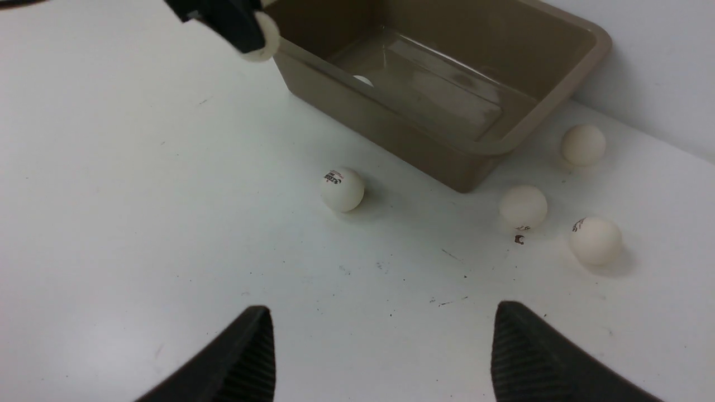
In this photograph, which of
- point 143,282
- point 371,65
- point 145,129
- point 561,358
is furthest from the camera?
point 371,65

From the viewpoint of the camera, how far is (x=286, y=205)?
0.467 m

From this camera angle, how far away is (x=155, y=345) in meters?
0.384

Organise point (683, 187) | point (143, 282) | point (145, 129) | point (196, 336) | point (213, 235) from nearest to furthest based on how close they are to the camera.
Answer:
point (196, 336) < point (143, 282) < point (213, 235) < point (683, 187) < point (145, 129)

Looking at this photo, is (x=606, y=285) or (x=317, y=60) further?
(x=317, y=60)

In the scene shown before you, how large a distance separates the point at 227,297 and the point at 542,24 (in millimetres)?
403

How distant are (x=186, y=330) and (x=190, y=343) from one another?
0.012 m

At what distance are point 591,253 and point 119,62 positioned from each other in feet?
1.787

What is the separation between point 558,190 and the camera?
484 mm

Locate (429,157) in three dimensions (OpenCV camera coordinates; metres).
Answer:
(0.055, -0.047, 0.456)

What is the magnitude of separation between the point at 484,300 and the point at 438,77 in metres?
0.285

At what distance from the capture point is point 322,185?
0.444 m

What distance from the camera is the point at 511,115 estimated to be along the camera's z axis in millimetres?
547

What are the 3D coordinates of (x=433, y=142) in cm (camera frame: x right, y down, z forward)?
(5.5, -5.7, 42.9)

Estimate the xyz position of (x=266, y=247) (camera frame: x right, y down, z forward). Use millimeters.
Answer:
(-88, 32, 439)

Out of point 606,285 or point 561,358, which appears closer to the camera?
point 561,358

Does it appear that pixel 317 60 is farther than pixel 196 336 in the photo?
Yes

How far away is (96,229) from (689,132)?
0.571m

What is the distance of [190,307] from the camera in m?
0.404

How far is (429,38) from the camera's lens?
61.1cm

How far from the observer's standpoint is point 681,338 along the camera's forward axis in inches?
15.47

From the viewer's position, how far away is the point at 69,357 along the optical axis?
0.377 m

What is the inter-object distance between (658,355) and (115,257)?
440mm
